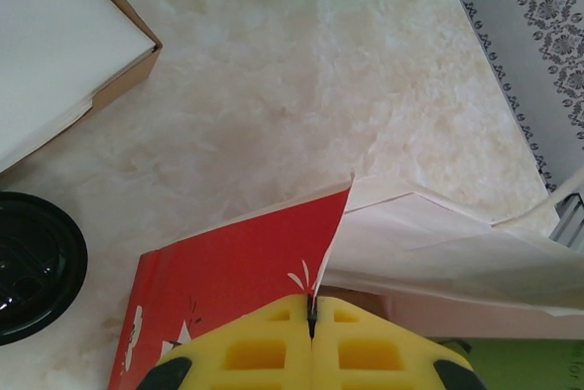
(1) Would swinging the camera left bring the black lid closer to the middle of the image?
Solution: Yes.
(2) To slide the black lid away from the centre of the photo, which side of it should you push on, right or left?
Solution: Right.
